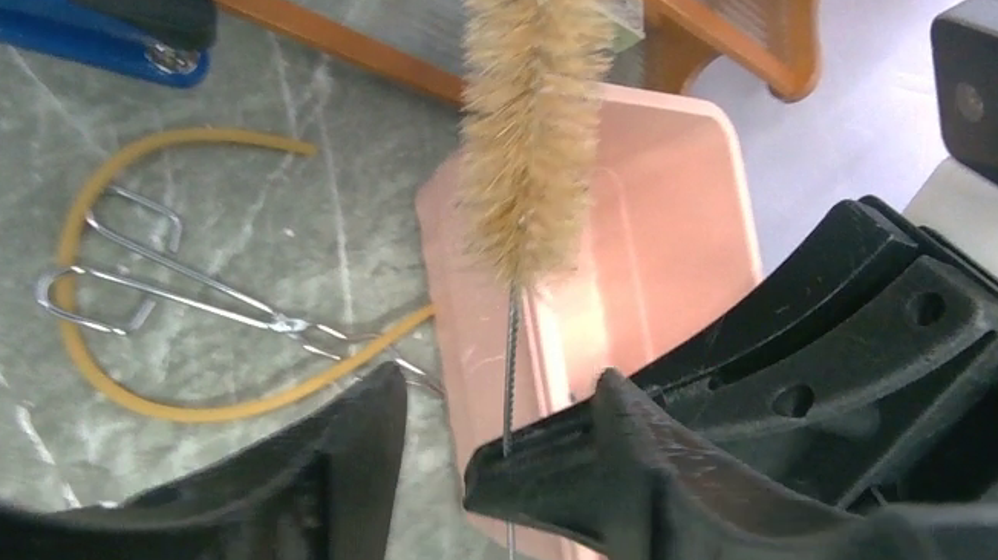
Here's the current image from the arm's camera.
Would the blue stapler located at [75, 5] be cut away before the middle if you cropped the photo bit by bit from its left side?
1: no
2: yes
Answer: 2
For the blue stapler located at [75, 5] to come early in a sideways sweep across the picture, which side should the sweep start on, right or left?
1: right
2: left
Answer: 2
